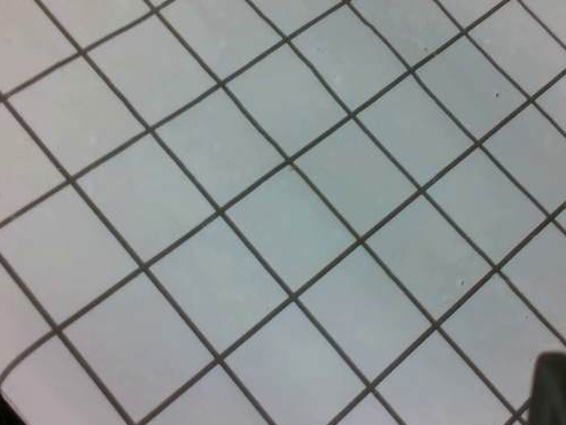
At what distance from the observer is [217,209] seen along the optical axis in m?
0.29

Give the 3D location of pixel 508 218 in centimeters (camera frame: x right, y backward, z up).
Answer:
(10.3, -31.5, -0.3)

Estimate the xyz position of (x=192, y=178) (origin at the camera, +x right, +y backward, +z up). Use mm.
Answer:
(-39, -298, 14)

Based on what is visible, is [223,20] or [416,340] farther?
[223,20]

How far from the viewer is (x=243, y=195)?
29.9 cm

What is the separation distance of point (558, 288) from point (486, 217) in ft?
0.14

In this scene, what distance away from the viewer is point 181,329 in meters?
0.28

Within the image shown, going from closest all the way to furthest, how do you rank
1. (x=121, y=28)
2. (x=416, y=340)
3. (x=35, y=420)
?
1. (x=35, y=420)
2. (x=416, y=340)
3. (x=121, y=28)

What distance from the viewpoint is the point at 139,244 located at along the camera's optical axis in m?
0.28

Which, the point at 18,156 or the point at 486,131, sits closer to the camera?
the point at 18,156

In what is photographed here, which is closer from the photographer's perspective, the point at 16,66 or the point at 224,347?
the point at 224,347

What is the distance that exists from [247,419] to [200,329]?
0.129ft

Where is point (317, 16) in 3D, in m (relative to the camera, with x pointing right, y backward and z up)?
(0.017, -0.338, 0.095)

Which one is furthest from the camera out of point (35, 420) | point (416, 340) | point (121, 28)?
point (121, 28)

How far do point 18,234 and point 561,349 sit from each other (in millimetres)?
229

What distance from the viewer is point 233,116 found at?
312 mm

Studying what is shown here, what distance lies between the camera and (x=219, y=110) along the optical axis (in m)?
0.31

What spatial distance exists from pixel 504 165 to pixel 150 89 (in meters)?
0.17

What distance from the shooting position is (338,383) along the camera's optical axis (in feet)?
0.91

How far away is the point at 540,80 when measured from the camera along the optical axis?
13.60 inches

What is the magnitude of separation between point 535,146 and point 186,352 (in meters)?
0.19

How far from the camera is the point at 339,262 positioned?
295 mm

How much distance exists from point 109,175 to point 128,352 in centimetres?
7.4
